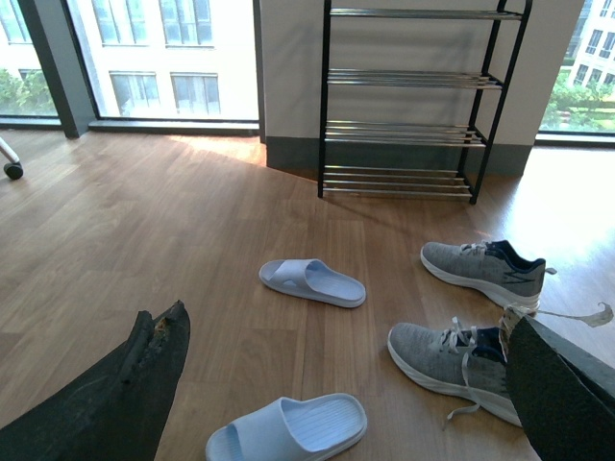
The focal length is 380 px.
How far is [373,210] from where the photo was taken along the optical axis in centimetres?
113.0

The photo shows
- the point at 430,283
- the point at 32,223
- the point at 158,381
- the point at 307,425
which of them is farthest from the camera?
the point at 32,223

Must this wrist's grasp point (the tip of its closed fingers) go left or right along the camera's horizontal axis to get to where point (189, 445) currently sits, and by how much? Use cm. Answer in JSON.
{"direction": "left", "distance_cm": 18.3}

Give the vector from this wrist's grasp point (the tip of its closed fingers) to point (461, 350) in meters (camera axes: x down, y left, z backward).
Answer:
(0.168, -0.248, -0.531)

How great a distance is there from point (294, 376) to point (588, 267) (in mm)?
757

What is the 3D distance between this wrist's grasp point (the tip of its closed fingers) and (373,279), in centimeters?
79.3

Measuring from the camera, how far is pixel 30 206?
1186mm

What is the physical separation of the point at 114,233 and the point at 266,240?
0.424 m

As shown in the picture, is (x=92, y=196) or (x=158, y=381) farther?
(x=92, y=196)

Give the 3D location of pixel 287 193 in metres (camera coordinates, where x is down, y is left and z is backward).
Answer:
(-0.136, 0.060, -1.230)

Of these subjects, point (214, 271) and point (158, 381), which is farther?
point (214, 271)

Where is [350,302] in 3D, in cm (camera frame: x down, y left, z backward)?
(13.7, -9.0, -79.6)

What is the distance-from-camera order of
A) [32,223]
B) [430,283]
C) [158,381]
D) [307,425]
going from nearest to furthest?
[158,381] → [307,425] → [430,283] → [32,223]

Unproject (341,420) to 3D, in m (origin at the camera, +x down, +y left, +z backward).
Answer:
(0.280, -0.053, -0.580)

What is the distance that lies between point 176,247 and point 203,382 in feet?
1.393

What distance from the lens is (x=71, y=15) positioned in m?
1.545

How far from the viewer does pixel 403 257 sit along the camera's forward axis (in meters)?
0.939

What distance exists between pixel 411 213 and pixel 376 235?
169mm

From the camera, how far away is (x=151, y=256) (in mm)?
955

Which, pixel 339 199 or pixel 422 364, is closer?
pixel 422 364

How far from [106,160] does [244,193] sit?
658mm

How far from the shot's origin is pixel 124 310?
801 millimetres

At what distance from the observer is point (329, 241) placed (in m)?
0.996

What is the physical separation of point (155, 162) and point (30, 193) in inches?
16.46

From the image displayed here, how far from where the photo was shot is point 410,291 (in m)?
0.840

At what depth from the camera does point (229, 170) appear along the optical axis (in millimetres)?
1394

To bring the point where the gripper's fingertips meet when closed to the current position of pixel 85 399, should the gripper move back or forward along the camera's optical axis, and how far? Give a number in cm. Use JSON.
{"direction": "back", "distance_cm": 3.7}
